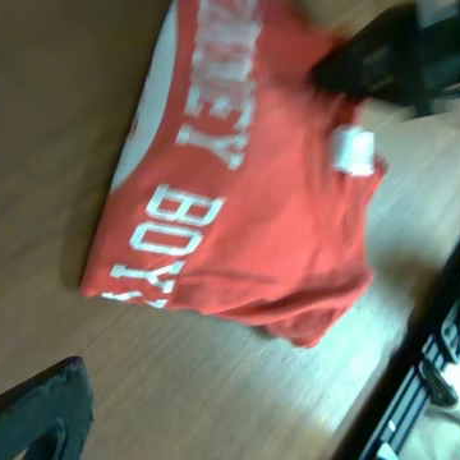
> Does the TCP fall short of the T-shirt @ x=230, y=242 after 7.6 centimetres along its heading? Yes or no?
yes
> How much left-right adjustment before the fingers are lined up with the T-shirt @ x=230, y=242? (in cm)
4 centimetres to the left, more or less.
